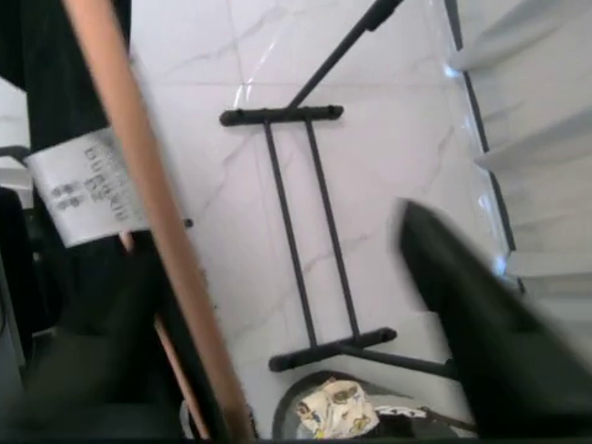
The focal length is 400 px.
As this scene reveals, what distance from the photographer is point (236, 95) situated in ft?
3.89

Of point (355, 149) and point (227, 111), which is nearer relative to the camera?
point (227, 111)

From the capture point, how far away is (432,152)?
1.46m

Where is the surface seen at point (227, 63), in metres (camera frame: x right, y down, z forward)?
(-0.208, -0.477, 1.192)

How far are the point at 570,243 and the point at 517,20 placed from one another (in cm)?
74.3

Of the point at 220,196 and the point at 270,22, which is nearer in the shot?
the point at 220,196

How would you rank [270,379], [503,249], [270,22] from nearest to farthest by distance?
[270,379] → [270,22] → [503,249]

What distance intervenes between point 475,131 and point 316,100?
2.137 feet

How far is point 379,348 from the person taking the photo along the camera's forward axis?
1.23 meters

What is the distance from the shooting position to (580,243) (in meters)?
1.34

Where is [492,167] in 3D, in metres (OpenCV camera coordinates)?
(0.702, -0.197, 1.510)

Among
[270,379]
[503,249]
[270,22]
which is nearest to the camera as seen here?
[270,379]

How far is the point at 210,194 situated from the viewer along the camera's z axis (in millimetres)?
1101

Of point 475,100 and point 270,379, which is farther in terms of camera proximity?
point 475,100

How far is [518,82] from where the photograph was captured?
143.7cm

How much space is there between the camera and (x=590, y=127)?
4.100 ft

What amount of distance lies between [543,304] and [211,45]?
52.48 inches

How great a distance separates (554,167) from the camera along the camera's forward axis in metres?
1.38

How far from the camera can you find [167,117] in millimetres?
1088

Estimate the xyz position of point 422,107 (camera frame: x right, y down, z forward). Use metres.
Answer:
(0.448, -0.408, 1.484)

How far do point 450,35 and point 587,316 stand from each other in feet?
3.56

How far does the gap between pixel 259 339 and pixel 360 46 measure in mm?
1044

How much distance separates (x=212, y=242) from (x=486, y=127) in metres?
1.11
